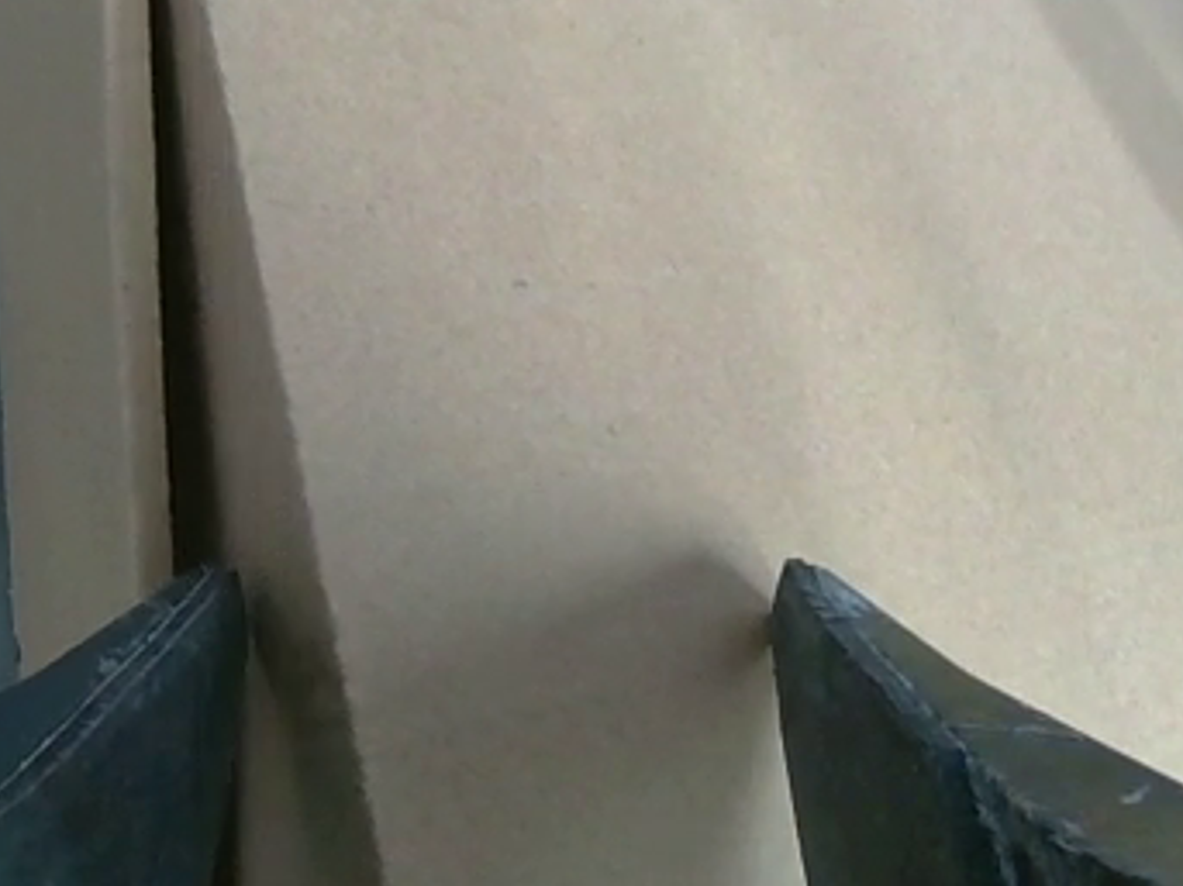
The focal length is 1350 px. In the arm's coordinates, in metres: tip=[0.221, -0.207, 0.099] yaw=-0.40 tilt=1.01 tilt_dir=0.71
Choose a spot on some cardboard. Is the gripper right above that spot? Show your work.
Cardboard: at (701, 198)
Spot straight below the gripper: (502, 599)
Error right in the image ≈ 0.030 m
Error up in the image ≈ 0.046 m
Image right, in the arm's axes = (cos(yaw), sin(yaw)) = (cos(-0.40), sin(-0.40)) = (0.921, -0.389)
Image up, in the arm's axes = (-sin(yaw), cos(yaw)) = (0.389, 0.921)
Move = error right × image right + error up × image up = 0.030 × (0.921, -0.389) + 0.046 × (0.389, 0.921) = (0.046, 0.031) m
New position = tip + move = (0.221, -0.207) + (0.046, 0.031) = (0.267, -0.176) m
Length of the move = √(0.046² + 0.031²) = 0.055 m
Lined up (within 0.02 m)? 0.055 ≥ 0.02, so no
